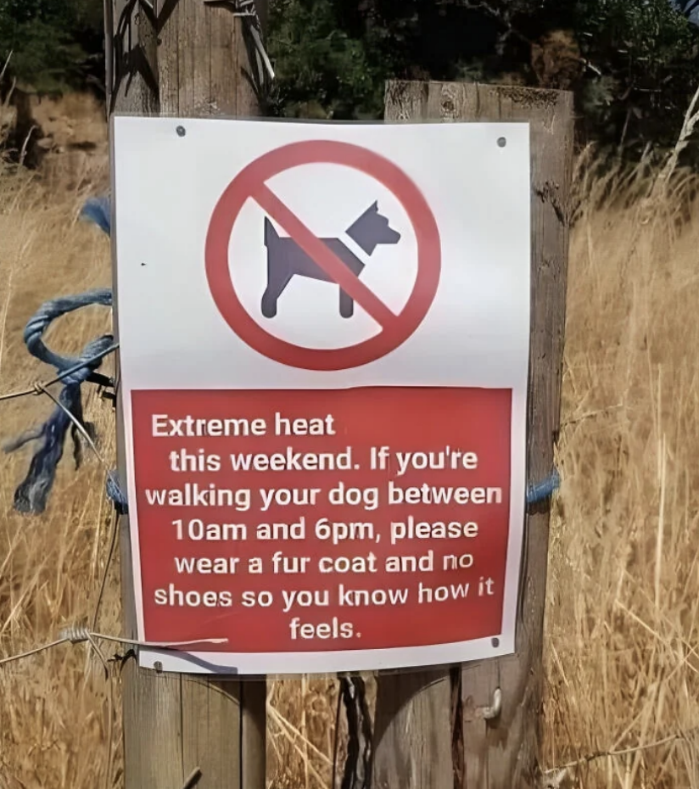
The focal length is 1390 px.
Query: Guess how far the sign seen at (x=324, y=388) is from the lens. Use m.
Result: ~0.739m
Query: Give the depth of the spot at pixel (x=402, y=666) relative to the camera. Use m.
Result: ~0.766m
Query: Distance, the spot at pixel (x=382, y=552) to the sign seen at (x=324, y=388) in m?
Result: ~0.095m
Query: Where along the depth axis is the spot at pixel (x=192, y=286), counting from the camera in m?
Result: ~0.726m
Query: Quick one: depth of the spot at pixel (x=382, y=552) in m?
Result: ~0.751m
